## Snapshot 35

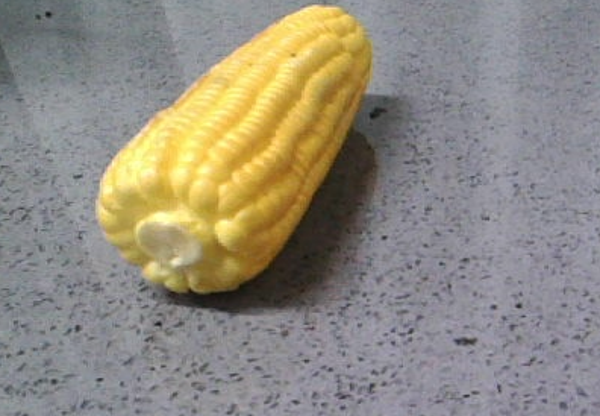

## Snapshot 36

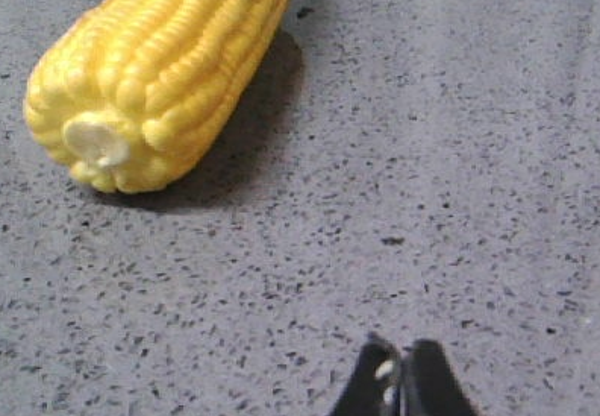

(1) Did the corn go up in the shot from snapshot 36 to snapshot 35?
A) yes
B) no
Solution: B) no
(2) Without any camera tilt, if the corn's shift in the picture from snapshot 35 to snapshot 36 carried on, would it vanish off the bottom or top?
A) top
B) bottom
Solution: A) top
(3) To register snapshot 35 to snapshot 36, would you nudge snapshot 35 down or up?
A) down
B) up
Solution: B) up
